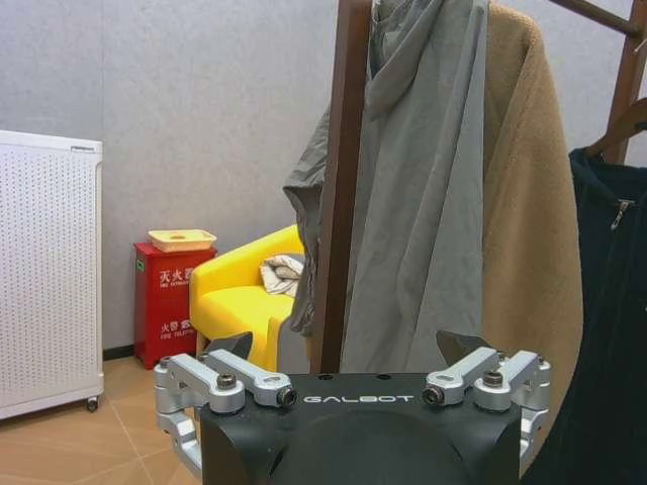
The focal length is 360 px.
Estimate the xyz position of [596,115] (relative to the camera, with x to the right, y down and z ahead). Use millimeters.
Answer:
(1202, -549, 1481)

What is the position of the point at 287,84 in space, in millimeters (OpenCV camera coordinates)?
(-172, -1056, 2319)

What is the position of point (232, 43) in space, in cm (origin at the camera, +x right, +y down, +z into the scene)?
(-47.3, -116.4, 203.1)

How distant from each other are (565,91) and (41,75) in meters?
2.30

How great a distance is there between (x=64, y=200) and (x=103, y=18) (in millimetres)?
954

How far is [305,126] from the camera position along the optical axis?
247.5 centimetres

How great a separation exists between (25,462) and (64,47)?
165.8 cm

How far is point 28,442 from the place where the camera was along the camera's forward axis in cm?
127.7

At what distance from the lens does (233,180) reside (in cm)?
221.1

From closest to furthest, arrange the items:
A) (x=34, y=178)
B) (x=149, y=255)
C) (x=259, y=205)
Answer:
(x=34, y=178) → (x=149, y=255) → (x=259, y=205)

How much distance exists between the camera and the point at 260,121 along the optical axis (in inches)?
88.47

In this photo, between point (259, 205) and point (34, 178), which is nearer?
point (34, 178)

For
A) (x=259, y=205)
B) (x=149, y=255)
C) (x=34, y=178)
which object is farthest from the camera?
(x=259, y=205)

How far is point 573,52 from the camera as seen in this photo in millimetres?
1524

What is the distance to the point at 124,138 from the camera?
1.77 metres

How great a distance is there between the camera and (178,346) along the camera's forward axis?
186.8cm

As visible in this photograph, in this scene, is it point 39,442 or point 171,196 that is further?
point 171,196

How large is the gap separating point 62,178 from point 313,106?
5.555 feet

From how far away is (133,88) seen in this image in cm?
176.1

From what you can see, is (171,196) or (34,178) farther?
(171,196)

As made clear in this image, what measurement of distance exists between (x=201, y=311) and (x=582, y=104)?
199.2 cm

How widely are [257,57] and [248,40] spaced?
100 mm

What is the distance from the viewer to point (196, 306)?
1.80 metres
